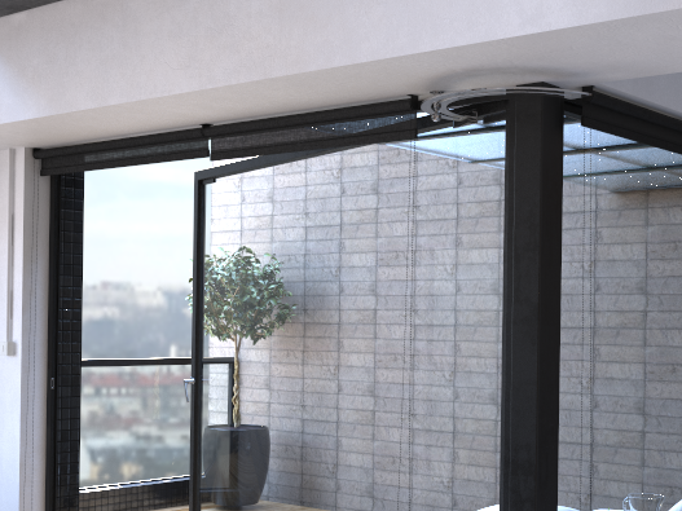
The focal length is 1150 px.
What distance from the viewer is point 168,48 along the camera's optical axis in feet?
12.8

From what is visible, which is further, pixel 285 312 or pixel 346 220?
pixel 285 312

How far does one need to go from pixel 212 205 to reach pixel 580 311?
92.3 inches

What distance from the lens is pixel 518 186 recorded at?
353 centimetres

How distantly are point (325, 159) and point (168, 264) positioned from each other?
129ft

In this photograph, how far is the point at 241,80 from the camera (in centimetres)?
365

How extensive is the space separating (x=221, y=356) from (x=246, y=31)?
83.6 inches

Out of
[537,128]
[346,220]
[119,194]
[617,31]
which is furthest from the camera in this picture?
[119,194]

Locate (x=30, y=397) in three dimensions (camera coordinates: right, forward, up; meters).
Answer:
(-1.36, 5.12, -0.63)

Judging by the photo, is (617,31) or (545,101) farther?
(545,101)

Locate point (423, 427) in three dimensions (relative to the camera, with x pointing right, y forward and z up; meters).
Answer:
(0.29, 3.98, -0.60)

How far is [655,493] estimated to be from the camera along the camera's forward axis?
13.4 ft

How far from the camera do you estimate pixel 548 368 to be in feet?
11.4

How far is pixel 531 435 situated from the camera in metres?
3.45

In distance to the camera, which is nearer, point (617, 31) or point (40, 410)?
point (617, 31)

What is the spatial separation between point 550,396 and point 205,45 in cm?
157

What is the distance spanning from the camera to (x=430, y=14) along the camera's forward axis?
10.4 feet

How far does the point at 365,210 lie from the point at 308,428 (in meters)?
0.96

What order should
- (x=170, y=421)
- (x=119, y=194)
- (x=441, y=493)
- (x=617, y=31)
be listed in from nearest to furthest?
1. (x=617, y=31)
2. (x=441, y=493)
3. (x=170, y=421)
4. (x=119, y=194)

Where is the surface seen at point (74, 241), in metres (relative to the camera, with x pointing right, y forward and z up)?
(-1.21, 5.32, 0.06)

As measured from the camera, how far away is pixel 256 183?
5168 millimetres

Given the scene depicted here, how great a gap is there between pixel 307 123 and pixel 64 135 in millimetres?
1231

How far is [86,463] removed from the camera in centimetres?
783
